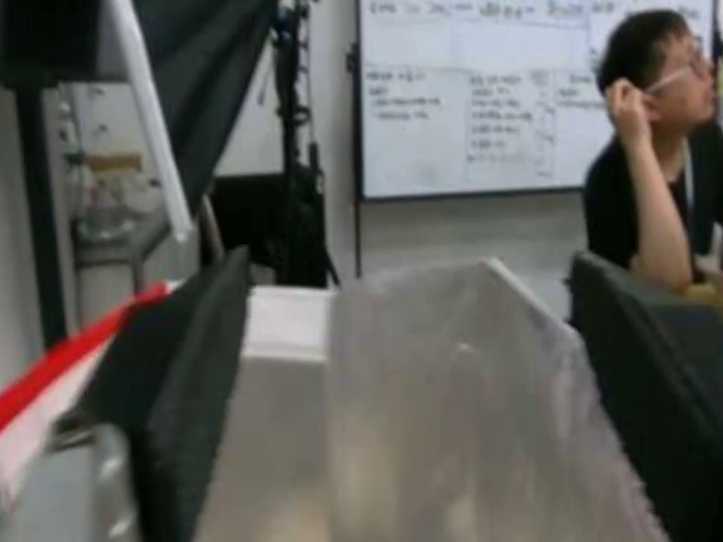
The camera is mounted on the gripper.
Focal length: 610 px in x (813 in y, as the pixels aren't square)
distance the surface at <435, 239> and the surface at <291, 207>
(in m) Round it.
Somewhere around 0.95 metres.
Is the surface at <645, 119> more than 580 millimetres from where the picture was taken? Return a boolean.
true
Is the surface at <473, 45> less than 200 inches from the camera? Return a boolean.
true
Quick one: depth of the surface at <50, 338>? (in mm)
Roughly 1275 millimetres from the viewpoint.
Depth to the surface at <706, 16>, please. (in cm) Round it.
The depth is 242 centimetres.
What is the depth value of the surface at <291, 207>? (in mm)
1880 millimetres from the camera.
